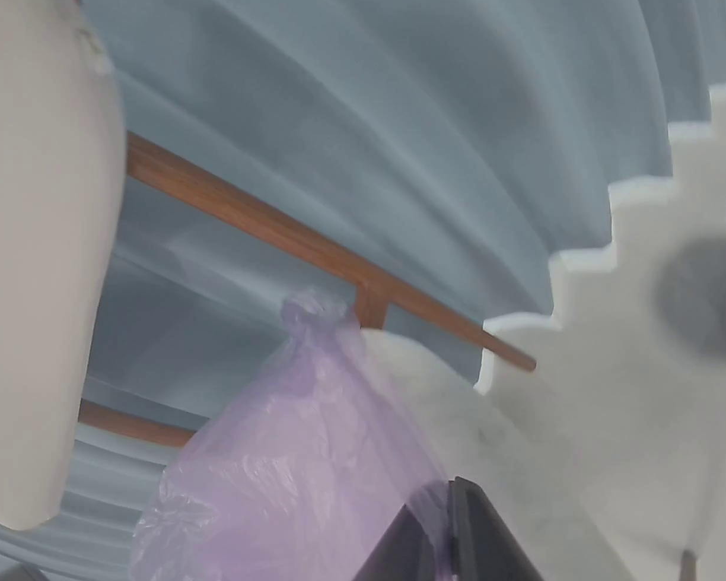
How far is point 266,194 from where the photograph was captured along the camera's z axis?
12.70 inches

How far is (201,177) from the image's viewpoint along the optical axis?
0.189 metres

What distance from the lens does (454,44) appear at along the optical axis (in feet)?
0.845

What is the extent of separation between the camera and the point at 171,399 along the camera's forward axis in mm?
356

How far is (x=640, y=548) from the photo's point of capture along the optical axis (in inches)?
8.16

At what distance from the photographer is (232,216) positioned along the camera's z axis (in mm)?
206
